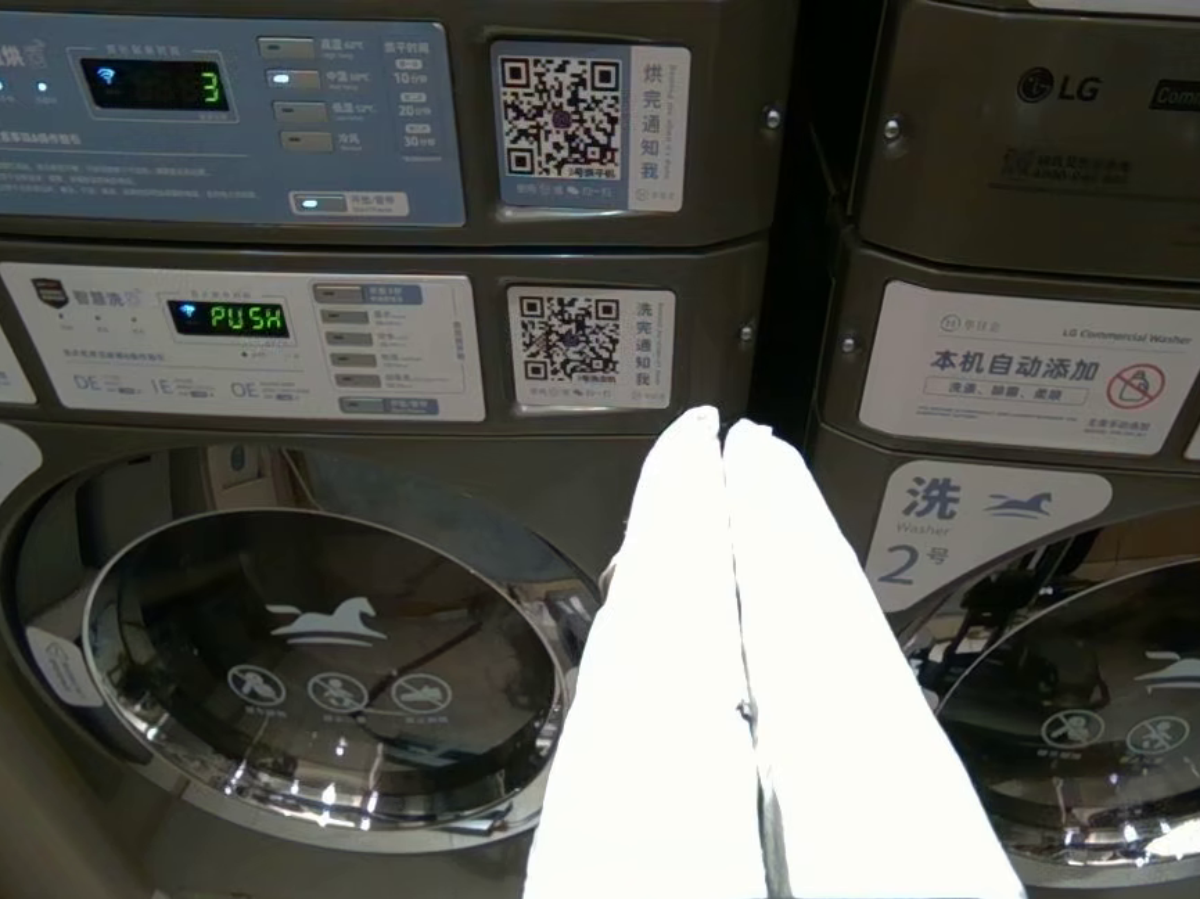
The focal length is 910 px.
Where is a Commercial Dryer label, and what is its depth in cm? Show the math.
Position in the image: (1028, 371)
Endpoints: (872, 356), (1189, 386)
Span in pixels = sqrt((1189 - 872)**2 + (386 - 356)**2) = 318 px
Actual span ~ 19.4 cm
Depth = focal length * actual span / span in pixels = 910 * 19.4 / 318 = 55.5 cm
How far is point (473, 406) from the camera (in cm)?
59.5
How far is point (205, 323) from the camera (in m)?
0.554
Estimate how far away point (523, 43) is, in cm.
44.7
